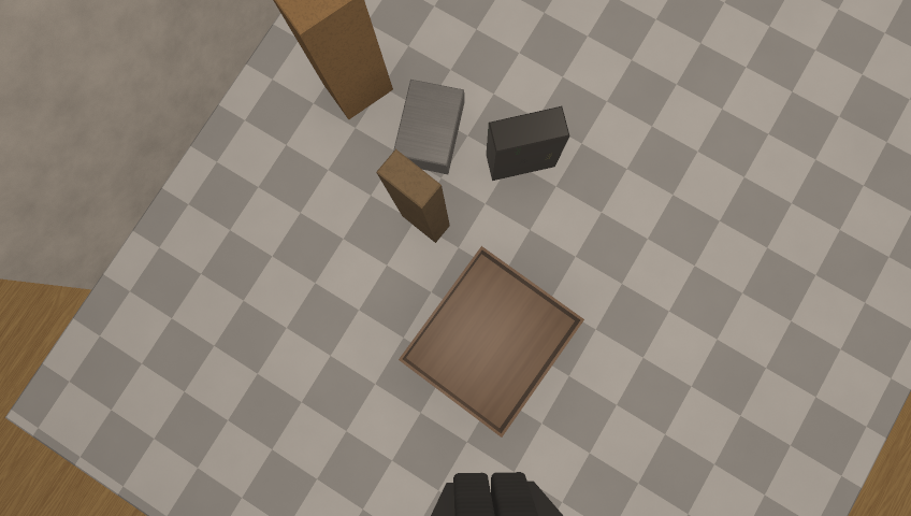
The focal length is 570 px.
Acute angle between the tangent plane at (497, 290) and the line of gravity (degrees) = 90°
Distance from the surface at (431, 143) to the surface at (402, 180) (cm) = 10 cm
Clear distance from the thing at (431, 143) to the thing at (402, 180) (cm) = 2 cm
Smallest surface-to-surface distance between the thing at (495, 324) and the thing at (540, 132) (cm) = 5 cm
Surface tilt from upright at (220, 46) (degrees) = 0°
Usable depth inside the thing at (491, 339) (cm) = 2 cm
